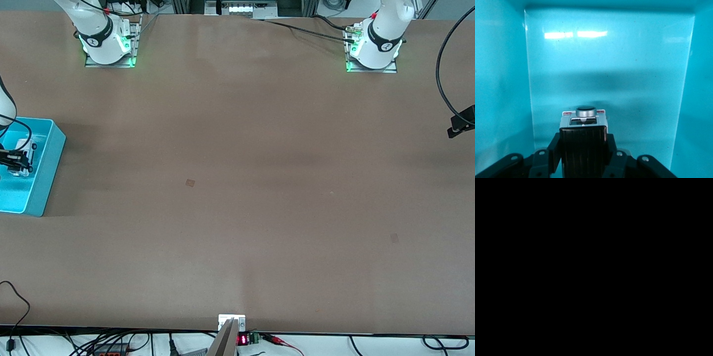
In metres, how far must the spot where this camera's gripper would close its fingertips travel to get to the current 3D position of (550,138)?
0.081

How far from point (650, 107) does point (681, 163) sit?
3.64 inches

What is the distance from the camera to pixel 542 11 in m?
0.181

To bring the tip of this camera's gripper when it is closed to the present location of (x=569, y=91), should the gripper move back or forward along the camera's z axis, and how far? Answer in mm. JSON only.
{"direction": "forward", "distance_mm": 40}

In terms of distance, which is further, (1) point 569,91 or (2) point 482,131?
(1) point 569,91

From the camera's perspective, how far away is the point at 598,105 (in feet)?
0.686

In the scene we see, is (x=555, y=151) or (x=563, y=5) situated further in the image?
(x=563, y=5)

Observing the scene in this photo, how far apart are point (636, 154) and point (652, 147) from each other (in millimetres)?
28

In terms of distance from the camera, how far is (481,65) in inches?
4.78

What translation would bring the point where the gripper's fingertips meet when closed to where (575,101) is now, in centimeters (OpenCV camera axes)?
(-1.7, -4.3, 4.3)

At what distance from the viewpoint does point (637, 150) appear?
0.226m

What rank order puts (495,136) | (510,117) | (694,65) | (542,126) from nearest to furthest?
(495,136), (510,117), (694,65), (542,126)

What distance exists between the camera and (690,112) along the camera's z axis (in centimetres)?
18.9

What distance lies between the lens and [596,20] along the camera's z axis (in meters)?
0.185

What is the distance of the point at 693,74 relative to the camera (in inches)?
7.33

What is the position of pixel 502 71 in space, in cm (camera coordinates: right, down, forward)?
(-9.5, -1.9, 14.7)

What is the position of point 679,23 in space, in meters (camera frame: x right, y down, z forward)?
(0.112, -0.088, 0.188)

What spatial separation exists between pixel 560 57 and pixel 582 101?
0.222 ft

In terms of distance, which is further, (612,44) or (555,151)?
(612,44)

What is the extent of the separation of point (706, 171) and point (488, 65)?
10.08 inches

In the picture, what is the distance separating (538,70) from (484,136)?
3.92 inches

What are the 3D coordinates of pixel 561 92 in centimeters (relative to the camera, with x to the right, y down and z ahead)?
(-4.7, 0.4, 20.3)

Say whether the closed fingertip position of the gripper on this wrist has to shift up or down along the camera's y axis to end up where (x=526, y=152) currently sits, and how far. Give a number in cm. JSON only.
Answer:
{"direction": "down", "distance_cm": 2.7}

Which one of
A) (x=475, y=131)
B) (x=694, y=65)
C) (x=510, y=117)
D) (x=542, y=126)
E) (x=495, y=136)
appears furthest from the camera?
(x=542, y=126)

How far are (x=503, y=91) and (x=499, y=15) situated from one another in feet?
0.247

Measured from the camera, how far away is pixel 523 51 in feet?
0.600

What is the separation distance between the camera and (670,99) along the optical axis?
8.26 inches
